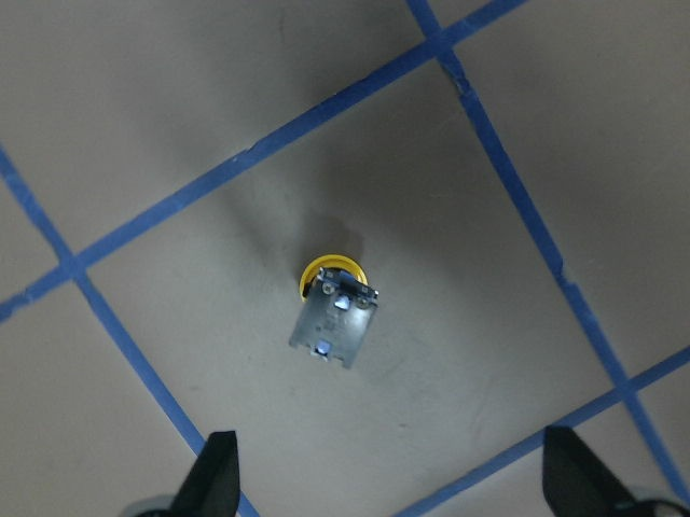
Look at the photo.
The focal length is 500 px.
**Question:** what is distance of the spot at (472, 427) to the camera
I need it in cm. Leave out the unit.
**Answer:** 31.3

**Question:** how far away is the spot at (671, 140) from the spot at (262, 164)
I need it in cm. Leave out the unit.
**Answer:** 23.6

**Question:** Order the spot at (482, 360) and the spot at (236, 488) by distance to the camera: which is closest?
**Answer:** spot at (236, 488)

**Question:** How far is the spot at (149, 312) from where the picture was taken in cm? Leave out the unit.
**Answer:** 29.4

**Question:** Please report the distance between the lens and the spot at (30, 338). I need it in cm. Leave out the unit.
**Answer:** 29.4

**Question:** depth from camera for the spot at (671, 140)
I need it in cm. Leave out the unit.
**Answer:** 28.9

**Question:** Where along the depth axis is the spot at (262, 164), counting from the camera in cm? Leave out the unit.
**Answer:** 28.3

